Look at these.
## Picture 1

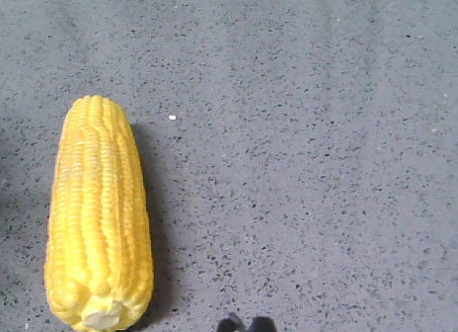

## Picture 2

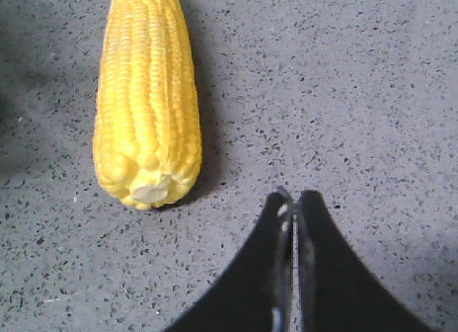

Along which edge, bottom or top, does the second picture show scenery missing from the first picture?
bottom

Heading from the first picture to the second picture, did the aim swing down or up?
down

